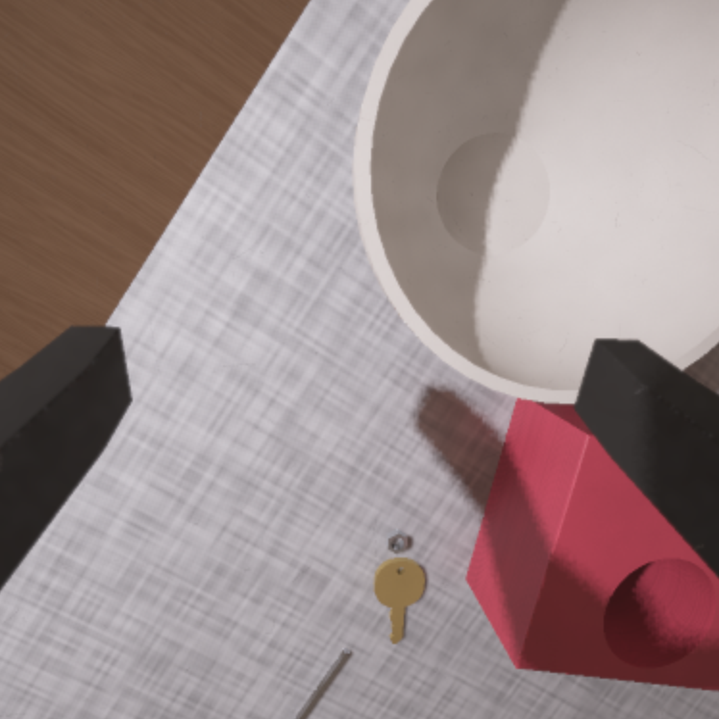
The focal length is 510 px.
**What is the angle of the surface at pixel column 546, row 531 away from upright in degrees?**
approximately 1°

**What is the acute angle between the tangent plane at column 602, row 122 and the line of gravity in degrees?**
approximately 42°

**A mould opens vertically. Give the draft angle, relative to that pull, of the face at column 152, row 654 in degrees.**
approximately 90°

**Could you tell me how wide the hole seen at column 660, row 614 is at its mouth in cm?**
approximately 5 cm

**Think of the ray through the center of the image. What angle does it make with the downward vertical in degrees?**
approximately 15°

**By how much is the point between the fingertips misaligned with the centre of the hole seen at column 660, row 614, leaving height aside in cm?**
approximately 19 cm

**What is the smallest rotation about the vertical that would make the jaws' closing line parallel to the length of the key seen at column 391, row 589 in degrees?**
approximately 89°

